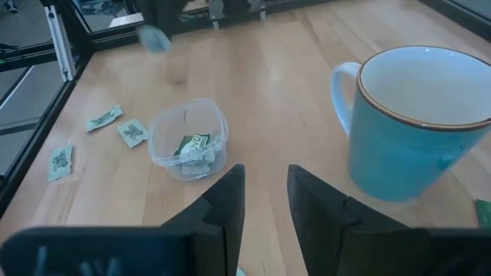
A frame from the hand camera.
Suppose the robot is aiming for the pale sachet seen at [100, 122] but is positioned above the teal mug by mistake. To fix this, should it move right or left? left
Suppose we store range-from-camera for the pale sachet seen at [100, 122] and the teal mug. Which gets the minimum of the two ranges, the pale sachet seen at [100, 122] or the teal mug? the teal mug
Spin the picture a full turn in its own plane. Which side of the pale sachet seen at [100, 122] is the teal mug on then, left or right? right
Sorting items by how far they are from the camera, closest first, does the pale sachet seen at [100, 122] come after the teal mug? yes
